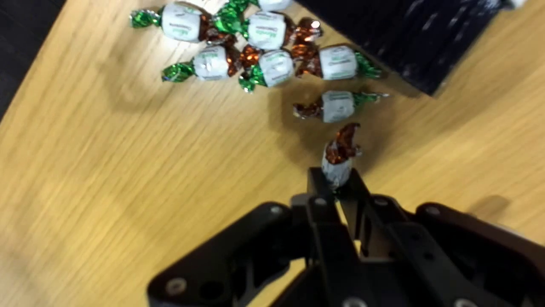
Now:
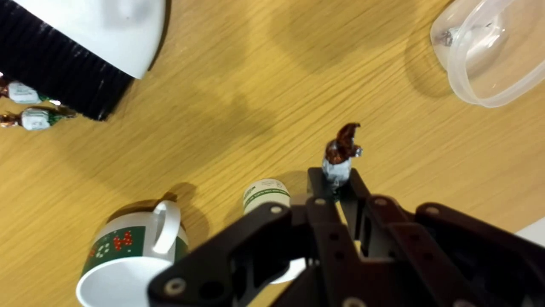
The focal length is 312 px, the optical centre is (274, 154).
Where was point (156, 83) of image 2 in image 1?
[505, 29]
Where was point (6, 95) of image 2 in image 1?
[312, 71]
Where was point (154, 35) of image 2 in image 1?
out of view
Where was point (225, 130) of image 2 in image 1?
out of view
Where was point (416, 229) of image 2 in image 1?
on the gripper
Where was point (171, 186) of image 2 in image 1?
[474, 201]
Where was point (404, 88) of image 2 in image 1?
out of view
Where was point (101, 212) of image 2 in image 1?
hidden
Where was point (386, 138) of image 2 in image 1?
out of view
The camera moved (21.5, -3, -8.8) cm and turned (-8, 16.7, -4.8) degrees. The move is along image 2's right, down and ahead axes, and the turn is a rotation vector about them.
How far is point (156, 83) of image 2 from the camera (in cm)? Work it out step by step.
Match in image 1: (505, 29)
Lens distortion: small
With the camera's turn undone = (505, 29) rotated by (8, -16.7, 4.8) degrees = (405, 14)
Disparity in x = 405 - 156 = 249 px
Pixels from centre = 405 - 274 = 131 px
Depth = (focal length * move right - pixels from centre * move ahead) / disparity = (312 * 21.5 - 131 * (-8.8)) / 249 = (6708 - (-1152.8)) / 249 = 7860.8 / 249 = 31.6 cm
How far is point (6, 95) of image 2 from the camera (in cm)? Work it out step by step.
Match in image 1: (312, 71)
Lens distortion: small
With the camera's turn undone = (312, 71) rotated by (8, -16.7, 4.8) degrees = (229, 21)
Disparity in x = 229 - 6 = 223 px
Pixels from centre = 229 - 274 = -45 px
Depth = (focal length * move right - pixels from centre * move ahead) / disparity = (312 * 21.5 - (-45) * (-8.8)) / 223 = (6708 - 396) / 223 = 6312 / 223 = 28.3 cm
